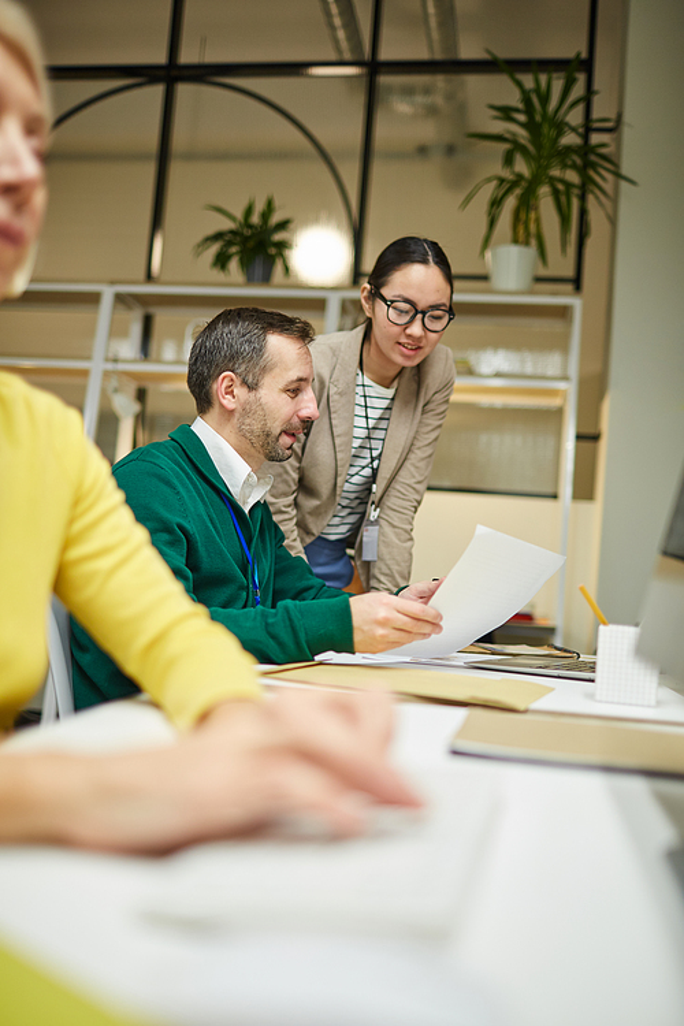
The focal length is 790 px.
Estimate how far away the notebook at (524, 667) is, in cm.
127.9
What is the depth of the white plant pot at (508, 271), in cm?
330.5
